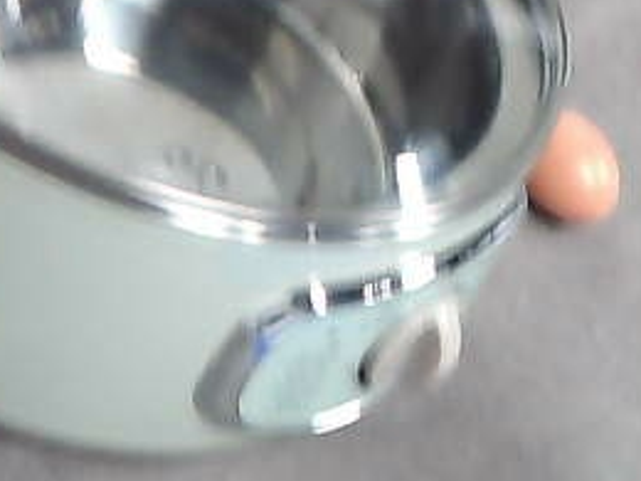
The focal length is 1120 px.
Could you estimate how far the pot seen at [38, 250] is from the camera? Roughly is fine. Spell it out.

Two hundred seventy-five millimetres.

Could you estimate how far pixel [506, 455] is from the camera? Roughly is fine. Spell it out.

Four hundred thirty-six millimetres.

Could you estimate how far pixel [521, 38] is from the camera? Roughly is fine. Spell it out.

Three hundred seventy-five millimetres.

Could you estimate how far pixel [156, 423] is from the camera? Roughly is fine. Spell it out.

Three hundred thirty-four millimetres.

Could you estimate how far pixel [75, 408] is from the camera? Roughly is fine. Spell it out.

Three hundred twenty-two millimetres.

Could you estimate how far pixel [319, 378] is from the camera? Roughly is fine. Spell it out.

Three hundred thirty-one millimetres.

